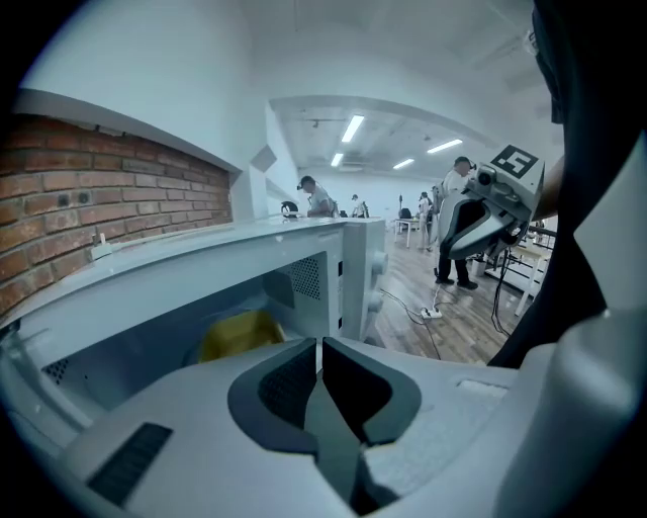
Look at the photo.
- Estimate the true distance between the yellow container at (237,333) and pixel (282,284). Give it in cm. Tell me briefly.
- Around 11.9 cm, point to point.
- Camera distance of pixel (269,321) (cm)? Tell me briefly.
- Roughly 24.1 cm from the viewpoint.
